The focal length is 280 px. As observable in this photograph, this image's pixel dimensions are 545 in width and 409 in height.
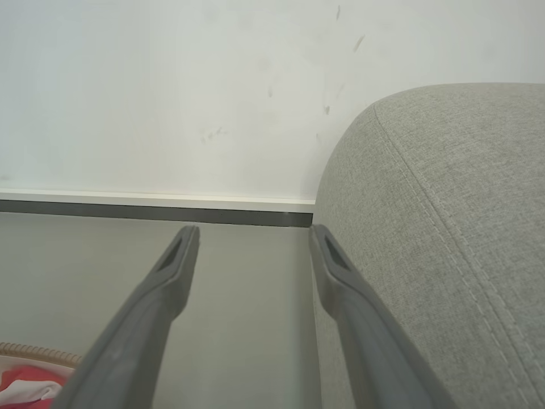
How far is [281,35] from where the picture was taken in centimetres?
39.0

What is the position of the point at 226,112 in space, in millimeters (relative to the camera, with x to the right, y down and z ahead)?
(-74, -147, 457)

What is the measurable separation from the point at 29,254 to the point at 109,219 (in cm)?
16.6

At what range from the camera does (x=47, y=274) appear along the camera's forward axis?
499 millimetres

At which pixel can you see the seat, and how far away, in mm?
(496,227), 127 mm

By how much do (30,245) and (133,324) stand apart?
27.02 inches

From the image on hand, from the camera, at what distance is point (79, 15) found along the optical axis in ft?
1.29

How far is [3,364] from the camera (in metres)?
0.26

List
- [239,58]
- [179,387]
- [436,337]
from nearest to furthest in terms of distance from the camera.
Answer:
[436,337] < [179,387] < [239,58]

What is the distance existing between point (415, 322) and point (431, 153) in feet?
0.36

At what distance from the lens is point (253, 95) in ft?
1.44

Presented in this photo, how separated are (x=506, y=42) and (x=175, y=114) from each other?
477 millimetres

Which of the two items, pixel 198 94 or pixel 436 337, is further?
pixel 198 94

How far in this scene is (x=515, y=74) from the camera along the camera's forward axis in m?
0.39

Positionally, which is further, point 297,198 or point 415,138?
point 297,198

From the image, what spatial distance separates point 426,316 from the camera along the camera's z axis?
12.6cm

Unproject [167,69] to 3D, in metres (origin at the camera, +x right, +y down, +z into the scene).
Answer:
(-0.158, -0.203, 0.426)

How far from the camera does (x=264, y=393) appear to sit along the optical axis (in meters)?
0.35
